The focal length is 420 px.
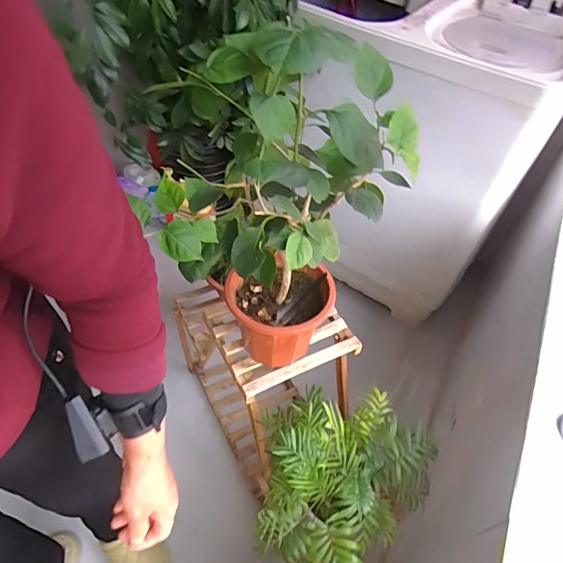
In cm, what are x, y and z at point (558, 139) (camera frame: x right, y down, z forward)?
(73.8, -37.9, 111.3)

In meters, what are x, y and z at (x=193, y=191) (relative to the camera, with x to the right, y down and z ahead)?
(-0.121, -0.124, 0.578)

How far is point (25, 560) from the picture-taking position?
2.848 ft

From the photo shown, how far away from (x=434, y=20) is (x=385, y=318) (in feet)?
3.166

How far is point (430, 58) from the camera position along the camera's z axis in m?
0.895

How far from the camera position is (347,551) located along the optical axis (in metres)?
0.601

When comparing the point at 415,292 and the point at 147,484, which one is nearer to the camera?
the point at 147,484

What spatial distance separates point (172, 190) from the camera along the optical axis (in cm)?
53.5

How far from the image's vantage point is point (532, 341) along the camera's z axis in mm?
1375

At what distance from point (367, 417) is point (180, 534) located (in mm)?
670

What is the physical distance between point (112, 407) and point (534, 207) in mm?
1340

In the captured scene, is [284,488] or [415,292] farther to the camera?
[415,292]

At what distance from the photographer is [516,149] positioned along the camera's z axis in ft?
3.029

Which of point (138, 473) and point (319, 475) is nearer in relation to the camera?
point (138, 473)

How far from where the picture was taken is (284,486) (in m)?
0.676

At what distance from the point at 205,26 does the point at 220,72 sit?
70.2 cm

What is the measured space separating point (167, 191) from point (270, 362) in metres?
0.359

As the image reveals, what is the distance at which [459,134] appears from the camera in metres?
0.969

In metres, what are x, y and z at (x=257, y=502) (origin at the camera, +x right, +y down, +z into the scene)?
(-0.063, 0.580, 1.097)

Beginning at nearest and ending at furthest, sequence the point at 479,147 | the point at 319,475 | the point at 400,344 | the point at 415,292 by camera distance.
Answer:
the point at 319,475 → the point at 479,147 → the point at 415,292 → the point at 400,344

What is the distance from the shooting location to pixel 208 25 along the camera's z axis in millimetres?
1020

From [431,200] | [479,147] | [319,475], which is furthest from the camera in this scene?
[431,200]

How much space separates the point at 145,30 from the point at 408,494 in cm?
112.8
